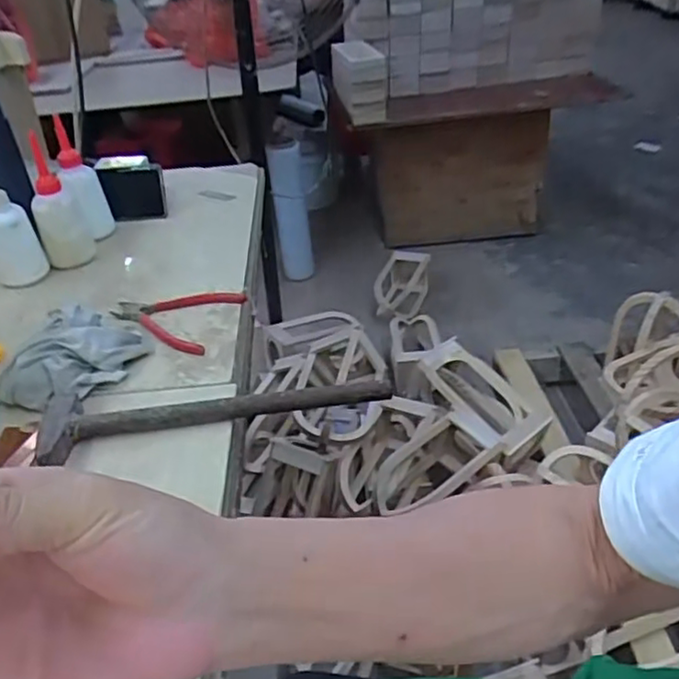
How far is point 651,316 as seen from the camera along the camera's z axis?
130.2 cm

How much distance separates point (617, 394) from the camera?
1.176 m

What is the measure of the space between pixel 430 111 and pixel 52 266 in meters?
1.337

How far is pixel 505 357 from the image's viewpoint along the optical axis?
5.160ft

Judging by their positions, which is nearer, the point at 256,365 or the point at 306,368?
the point at 306,368

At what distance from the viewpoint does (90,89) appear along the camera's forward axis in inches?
86.91

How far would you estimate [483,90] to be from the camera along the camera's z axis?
1961 mm

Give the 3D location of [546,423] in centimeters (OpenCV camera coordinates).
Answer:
(38.7, 15.7, 122.9)

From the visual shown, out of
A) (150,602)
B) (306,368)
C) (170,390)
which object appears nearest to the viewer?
(150,602)

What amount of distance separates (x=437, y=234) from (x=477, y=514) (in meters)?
2.011

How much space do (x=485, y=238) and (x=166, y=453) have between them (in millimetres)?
1903

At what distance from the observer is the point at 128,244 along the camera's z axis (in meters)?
0.938

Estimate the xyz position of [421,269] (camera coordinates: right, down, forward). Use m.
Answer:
(0.261, -0.223, 2.086)

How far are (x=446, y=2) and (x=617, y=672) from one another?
1.790m

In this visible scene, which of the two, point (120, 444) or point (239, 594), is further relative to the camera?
point (120, 444)

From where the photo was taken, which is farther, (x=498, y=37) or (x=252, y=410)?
(x=498, y=37)

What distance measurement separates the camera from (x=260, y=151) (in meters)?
2.191

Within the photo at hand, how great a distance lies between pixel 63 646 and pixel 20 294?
708 mm

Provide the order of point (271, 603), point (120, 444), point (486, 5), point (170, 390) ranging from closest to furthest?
point (271, 603) < point (120, 444) < point (170, 390) < point (486, 5)

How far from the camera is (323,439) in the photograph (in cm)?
121.7

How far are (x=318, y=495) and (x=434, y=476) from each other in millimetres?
234

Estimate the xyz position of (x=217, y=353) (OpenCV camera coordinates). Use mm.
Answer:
(-128, 15, 693)

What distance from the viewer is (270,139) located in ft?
6.830
